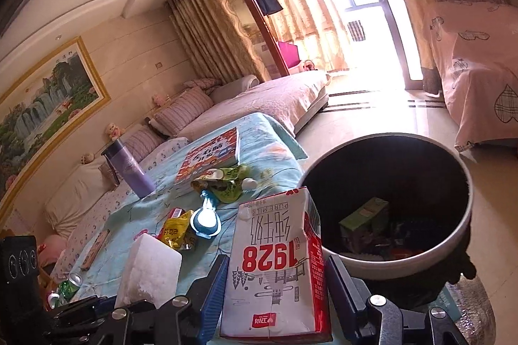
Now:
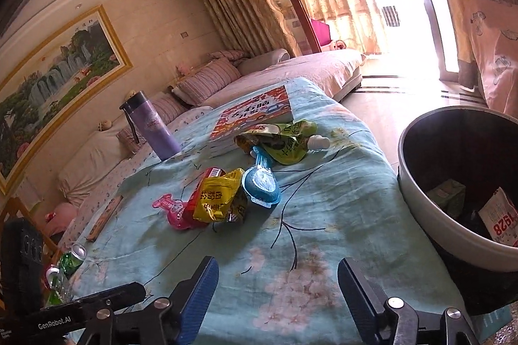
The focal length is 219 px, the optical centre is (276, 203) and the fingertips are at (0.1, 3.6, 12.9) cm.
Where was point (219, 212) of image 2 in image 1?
[176, 243]
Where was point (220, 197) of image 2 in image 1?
[176, 233]
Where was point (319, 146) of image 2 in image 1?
[249, 187]
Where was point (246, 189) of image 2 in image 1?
[193, 227]
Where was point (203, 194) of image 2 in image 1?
[166, 231]
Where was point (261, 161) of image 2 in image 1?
[208, 202]
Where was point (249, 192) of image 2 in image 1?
[195, 229]
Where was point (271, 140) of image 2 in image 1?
[217, 183]
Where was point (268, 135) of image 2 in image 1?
[214, 180]
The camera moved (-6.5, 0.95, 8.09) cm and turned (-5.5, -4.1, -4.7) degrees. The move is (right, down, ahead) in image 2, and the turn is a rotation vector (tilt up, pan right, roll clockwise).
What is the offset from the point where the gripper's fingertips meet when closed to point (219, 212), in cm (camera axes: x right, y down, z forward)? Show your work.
In image 1: (176, 243)
Lens distortion: too large to triangulate
Depth by eye ≈ 20.8 cm
Right of the camera ≈ -5.6 cm
Down from the camera ≈ 0.8 cm
From the fingertips = (right, down, depth) − fingertips = (-5.6, 0.8, 20.8) − (0.1, 3.6, 12.9) = (-5.7, -2.8, 7.9) cm
Between the fingers? no
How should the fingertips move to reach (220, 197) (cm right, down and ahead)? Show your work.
In image 1: (176, 233)
Lens distortion: too large to triangulate
Depth by eye ≈ 21.5 cm
Right of the camera ≈ -5.7 cm
Down from the camera ≈ -0.6 cm
From the fingertips = (right, down, depth) − fingertips = (-5.7, -0.6, 21.5) − (0.1, 3.6, 12.9) = (-5.8, -4.2, 8.6) cm
Between the fingers? no
